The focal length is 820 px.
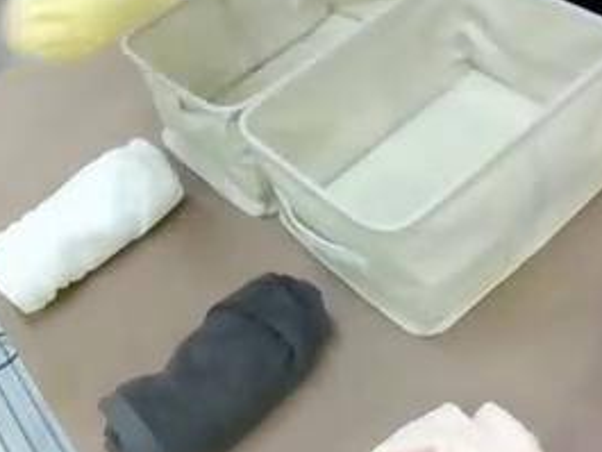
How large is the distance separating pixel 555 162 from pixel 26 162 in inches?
26.26

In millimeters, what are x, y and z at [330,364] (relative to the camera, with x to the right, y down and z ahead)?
(24, 115, 679)

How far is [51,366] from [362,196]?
344mm

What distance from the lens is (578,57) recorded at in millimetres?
704

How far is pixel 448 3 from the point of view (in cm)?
77.8

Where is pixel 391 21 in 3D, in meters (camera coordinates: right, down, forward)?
(0.084, -0.193, 0.758)

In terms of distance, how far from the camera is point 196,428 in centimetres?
61.2

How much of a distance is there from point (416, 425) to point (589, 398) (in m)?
0.144

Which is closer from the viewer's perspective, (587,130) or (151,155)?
(587,130)

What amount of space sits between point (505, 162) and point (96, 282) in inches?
17.38

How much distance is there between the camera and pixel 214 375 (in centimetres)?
62.3

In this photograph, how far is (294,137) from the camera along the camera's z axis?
0.754 meters

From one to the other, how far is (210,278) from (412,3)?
1.061 feet

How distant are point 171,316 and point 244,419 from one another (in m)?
0.164

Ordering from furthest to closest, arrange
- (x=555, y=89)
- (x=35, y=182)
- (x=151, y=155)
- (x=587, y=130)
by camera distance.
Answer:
(x=35, y=182)
(x=151, y=155)
(x=555, y=89)
(x=587, y=130)

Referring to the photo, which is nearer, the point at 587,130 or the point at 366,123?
the point at 587,130

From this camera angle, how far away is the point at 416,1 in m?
0.759

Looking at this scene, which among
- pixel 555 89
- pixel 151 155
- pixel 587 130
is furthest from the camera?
pixel 151 155

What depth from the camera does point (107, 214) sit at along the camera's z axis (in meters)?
0.800

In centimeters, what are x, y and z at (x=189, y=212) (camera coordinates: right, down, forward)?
(-11.5, -1.5, 84.7)

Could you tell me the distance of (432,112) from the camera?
835 mm

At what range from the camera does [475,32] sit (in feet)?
2.625

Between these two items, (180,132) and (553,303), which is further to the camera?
(180,132)
